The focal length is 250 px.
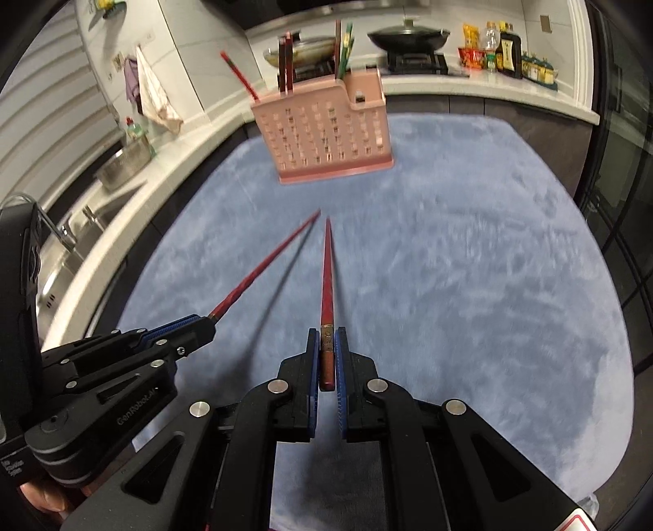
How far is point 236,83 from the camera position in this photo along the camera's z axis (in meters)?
0.836

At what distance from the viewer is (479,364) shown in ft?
0.543

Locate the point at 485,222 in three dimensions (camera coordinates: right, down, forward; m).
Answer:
(0.180, -0.060, 0.246)

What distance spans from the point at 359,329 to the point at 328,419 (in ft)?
0.264

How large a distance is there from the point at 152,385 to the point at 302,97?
1.101ft

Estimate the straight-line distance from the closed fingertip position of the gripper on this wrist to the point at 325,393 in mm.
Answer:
81

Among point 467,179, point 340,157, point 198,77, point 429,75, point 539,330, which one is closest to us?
point 539,330

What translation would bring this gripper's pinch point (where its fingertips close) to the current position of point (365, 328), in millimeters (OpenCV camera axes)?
(31, 10, 84)

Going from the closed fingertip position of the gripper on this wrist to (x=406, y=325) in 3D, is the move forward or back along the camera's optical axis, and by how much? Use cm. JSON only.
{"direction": "forward", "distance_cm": 7.5}

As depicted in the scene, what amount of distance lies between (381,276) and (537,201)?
25.3cm

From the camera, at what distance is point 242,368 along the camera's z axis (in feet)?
0.709

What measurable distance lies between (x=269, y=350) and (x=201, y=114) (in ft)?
2.963

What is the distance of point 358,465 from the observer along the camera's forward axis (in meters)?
0.145

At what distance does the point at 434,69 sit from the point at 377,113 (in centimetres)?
68.8

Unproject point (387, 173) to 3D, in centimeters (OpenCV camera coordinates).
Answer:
(8.6, -14.8, 34.2)

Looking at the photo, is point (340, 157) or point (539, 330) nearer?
point (539, 330)

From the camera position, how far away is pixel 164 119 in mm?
656

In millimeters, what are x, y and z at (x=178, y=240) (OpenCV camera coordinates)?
(-260, -59, 381)

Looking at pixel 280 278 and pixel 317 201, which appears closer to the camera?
pixel 280 278

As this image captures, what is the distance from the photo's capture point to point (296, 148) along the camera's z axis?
335 mm

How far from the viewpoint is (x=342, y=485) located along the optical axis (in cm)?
13.7

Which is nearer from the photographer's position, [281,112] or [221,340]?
[221,340]

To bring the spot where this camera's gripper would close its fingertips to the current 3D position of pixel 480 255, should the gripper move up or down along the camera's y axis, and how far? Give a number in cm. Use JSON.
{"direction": "up", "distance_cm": 5.7}

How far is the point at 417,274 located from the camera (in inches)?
9.11

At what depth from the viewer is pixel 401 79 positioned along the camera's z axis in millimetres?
568

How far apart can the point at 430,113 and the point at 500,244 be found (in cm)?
62.1

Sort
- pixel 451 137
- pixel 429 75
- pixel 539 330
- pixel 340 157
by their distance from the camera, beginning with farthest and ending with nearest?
pixel 429 75 → pixel 451 137 → pixel 340 157 → pixel 539 330
